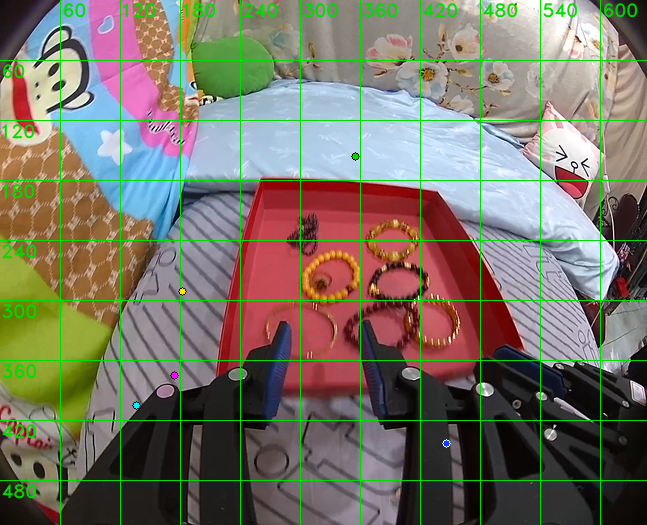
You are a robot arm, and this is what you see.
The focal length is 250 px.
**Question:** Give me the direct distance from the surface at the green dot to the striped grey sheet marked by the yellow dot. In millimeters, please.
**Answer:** Around 325 mm.

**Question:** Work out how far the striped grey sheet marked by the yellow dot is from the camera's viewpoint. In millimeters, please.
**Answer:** 223 mm from the camera.

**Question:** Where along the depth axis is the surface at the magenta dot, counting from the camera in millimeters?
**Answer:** I'd estimate 166 mm.

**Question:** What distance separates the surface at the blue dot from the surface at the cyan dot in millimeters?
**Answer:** 223 mm or so.

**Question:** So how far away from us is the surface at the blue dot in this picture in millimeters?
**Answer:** I'd say 45 mm.

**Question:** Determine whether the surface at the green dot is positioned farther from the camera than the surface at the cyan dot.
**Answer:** yep

